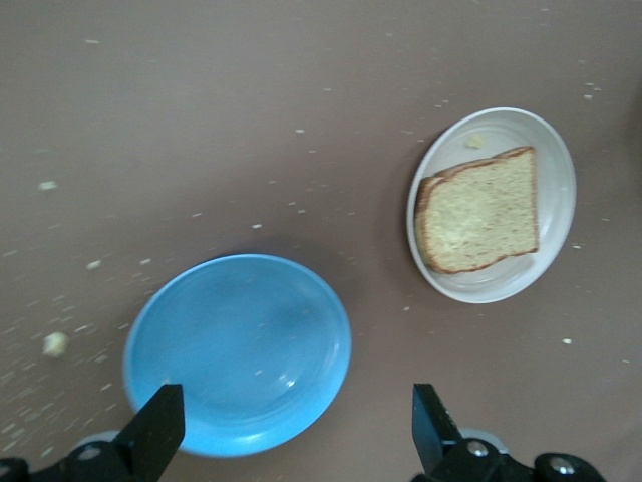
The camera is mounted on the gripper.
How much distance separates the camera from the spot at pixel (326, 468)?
It's 43.1 centimeters away.
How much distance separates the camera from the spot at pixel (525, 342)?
It's 47.4 centimeters away.
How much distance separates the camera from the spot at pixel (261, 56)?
It's 32.1 centimeters away.
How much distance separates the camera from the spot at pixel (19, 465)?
It's 9.8 centimeters away.
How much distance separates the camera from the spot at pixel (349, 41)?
It's 33.9 centimeters away.
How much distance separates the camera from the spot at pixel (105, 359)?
It's 33.9 centimeters away.
